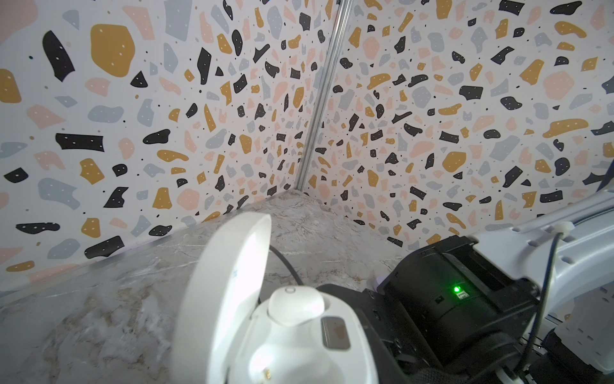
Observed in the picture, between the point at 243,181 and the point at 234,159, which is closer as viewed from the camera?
the point at 234,159

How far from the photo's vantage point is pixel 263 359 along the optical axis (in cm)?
6.5

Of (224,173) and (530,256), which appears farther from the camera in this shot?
(224,173)

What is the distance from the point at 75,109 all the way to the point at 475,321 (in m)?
0.51

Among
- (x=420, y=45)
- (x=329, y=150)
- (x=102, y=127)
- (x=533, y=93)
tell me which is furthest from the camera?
(x=329, y=150)

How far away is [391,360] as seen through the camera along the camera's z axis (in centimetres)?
6.7

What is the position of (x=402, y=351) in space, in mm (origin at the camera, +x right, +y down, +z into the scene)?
(66, 93, 143)

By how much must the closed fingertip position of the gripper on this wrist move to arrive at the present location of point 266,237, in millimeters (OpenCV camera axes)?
(-16, -36, 4)

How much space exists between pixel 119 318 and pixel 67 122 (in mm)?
277

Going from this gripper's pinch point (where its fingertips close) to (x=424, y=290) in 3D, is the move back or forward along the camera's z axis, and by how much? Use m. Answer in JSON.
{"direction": "forward", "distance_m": 0.073}

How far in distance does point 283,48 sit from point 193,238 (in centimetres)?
51.6

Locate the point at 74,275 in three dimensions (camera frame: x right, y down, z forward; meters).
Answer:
(-0.388, 0.114, 0.364)

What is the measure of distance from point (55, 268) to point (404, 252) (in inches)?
32.73

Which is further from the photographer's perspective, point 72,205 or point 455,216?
point 455,216

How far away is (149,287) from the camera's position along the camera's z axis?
1.233 ft

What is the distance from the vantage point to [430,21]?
0.63 meters

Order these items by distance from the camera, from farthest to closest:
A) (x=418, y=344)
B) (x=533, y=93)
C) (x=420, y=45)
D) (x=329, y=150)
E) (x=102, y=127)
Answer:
(x=329, y=150), (x=420, y=45), (x=533, y=93), (x=102, y=127), (x=418, y=344)

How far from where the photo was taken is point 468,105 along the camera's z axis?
0.63 metres

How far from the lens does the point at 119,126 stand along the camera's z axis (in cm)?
35.6

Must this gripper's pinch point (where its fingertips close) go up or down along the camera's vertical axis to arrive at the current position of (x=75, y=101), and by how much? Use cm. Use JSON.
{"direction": "up", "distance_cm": 18.5}

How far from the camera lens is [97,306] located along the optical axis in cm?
32.8

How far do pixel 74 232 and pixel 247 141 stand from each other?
0.40 m

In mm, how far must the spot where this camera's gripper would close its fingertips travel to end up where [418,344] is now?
120

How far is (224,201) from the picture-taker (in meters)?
0.63

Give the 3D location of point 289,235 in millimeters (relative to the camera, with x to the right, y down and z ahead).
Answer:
(-39, 88, 618)

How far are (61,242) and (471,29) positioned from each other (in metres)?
1.04

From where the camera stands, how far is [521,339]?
5.80 inches
